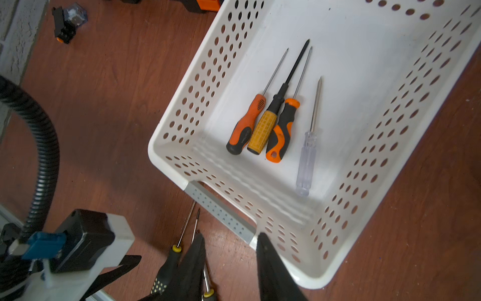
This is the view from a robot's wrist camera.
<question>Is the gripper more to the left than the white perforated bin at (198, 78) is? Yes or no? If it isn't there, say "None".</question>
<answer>No.</answer>
